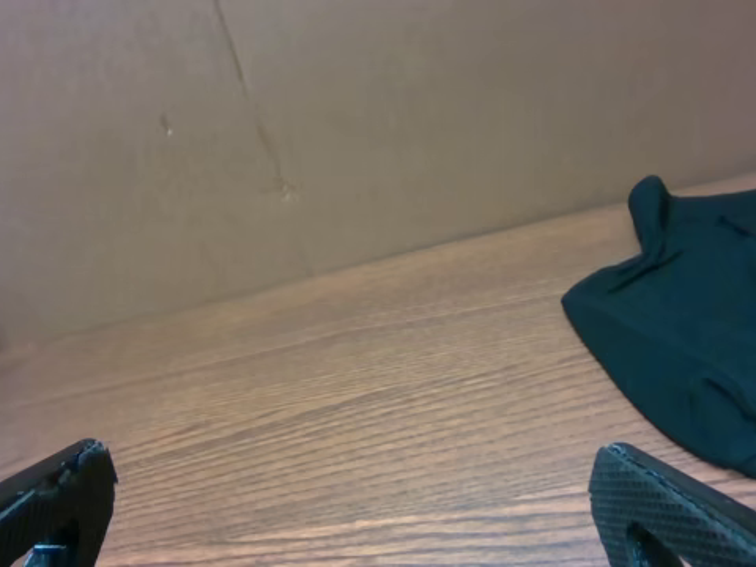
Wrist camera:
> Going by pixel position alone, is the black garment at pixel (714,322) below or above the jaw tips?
above
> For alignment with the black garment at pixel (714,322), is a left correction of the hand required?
no
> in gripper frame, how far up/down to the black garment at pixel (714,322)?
down: 10.3 cm
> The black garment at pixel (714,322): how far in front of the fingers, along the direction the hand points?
about 24.2 cm
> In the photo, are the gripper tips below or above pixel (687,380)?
below
